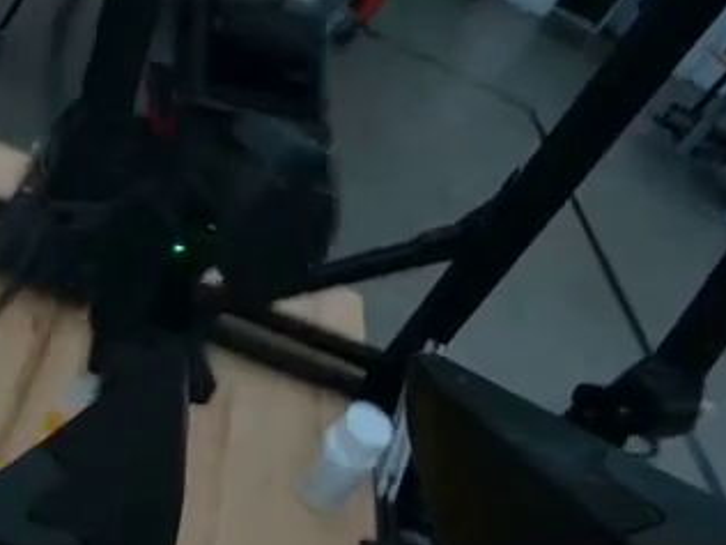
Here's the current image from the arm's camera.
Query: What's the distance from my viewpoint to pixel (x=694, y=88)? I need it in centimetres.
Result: 648.5 centimetres
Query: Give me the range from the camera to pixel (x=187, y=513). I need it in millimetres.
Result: 587 millimetres
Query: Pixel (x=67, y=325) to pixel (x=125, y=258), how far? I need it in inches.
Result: 11.8 inches
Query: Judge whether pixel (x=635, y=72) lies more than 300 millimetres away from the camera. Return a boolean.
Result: true
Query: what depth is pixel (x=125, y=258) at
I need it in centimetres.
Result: 40.5 centimetres
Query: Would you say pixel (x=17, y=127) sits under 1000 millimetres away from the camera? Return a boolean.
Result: false
